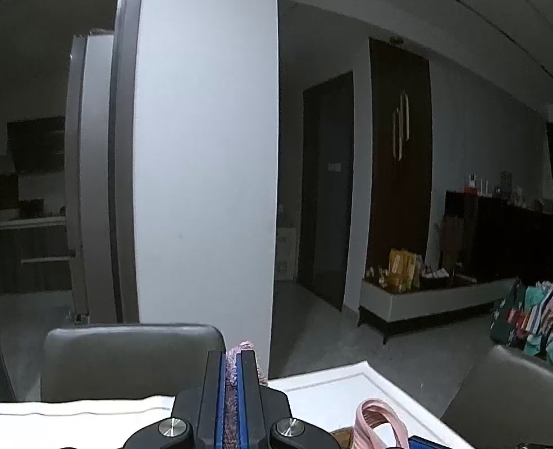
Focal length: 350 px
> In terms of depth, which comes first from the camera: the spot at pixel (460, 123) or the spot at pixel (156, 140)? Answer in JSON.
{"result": "spot at pixel (156, 140)"}
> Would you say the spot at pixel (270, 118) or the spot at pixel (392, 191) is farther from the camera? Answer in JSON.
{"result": "spot at pixel (392, 191)"}
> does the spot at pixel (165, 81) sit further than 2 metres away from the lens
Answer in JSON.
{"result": false}
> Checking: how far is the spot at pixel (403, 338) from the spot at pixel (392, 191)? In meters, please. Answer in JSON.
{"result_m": 1.13}
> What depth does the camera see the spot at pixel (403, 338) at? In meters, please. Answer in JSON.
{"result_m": 2.44}
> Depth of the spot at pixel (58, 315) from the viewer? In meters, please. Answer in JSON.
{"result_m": 2.33}
